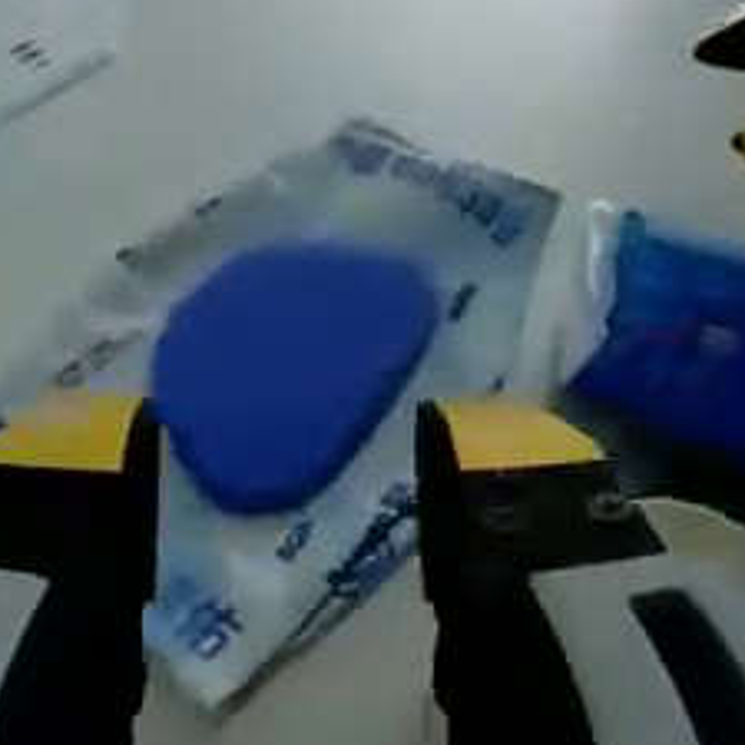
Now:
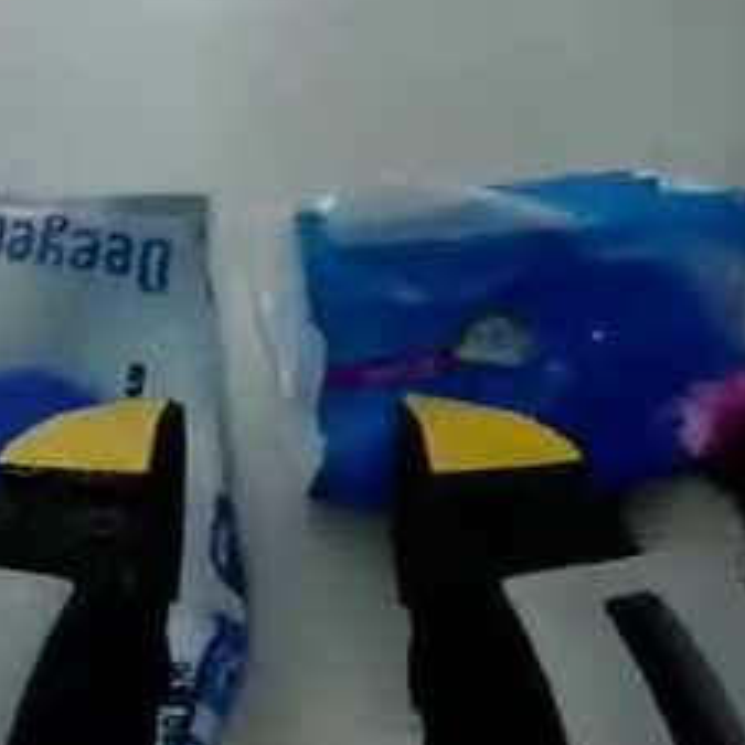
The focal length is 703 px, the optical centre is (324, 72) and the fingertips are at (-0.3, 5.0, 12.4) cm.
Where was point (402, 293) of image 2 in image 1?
[675, 284]
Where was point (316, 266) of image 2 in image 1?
[629, 244]
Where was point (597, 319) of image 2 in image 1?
out of view
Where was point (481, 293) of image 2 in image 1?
[725, 304]
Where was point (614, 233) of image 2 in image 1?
out of view
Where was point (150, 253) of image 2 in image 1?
[509, 218]
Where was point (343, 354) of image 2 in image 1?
[621, 309]
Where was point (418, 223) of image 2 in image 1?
[702, 242]
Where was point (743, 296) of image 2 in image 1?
out of view
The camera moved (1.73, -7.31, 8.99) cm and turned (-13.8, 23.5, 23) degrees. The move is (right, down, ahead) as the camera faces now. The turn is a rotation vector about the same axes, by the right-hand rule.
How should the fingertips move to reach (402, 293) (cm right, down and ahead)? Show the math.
Same point in image 1: (675, 284)
Lens distortion: noticeable, but triangulation still works here
Corrected for the turn = (675, 284) rotated by (13.8, -23.5, -23) degrees = (378, 18)
Shift in y = 18 - 293 = -275 px
Pixels from centre = 18 - 72 = -54 px
Depth = (focal length · move down - pixels from centre · move ahead) / shift = (703 · (-7.31) - (-54) · 8.99) / (-275) = (-5138.93 - (-485.46)) / (-275) = -4653.47 / (-275) = 16.9 cm
Right of the camera ≈ 1.9 cm
Down from the camera ≈ 5.5 cm
Offset = (right, down, depth) - fingertips = (1.9, 5.5, 16.9) - (-0.3, 5.0, 12.4) = (2.2, 0.5, 4.5) cm
Between the fingers? no
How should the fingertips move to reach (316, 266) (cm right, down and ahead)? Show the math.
Same point in image 1: (629, 244)
Lens distortion: noticeable, but triangulation still works here
Corrected for the turn = (629, 244) rotated by (13.8, -23.5, -23) degrees = (333, 2)
Shift in y = 2 - 266 = -264 px
Pixels from centre = 2 - 72 = -70 px
Depth = (focal length · move down - pixels from centre · move ahead) / shift = (703 · (-7.31) - (-70) · 8.99) / (-264) = (-5138.93 - (-629.3)) / (-264) = -4509.63 / (-264) = 17.1 cm
Right of the camera ≈ -0.2 cm
Down from the camera ≈ 4.9 cm
Offset = (right, down, depth) - fingertips = (-0.2, 4.9, 17.1) - (-0.3, 5.0, 12.4) = (0.1, -0.1, 4.7) cm
Between the fingers? no
